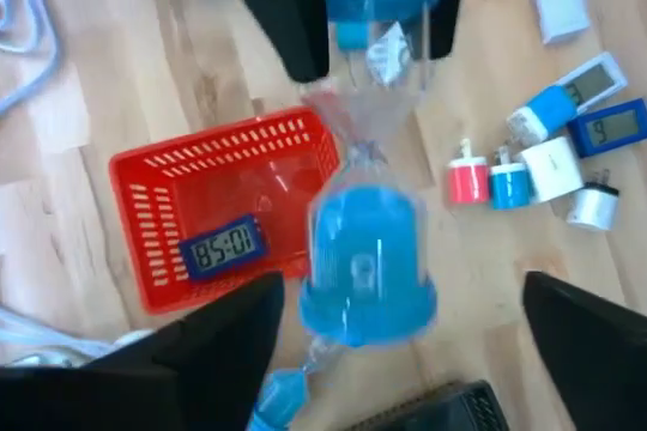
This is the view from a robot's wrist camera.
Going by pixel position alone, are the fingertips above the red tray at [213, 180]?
No.
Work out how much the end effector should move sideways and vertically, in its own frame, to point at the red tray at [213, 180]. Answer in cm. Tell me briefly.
You'd move 14.1 cm to the left and 2.3 cm down.
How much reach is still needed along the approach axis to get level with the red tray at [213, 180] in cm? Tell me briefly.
About 21.2 cm along the axis.
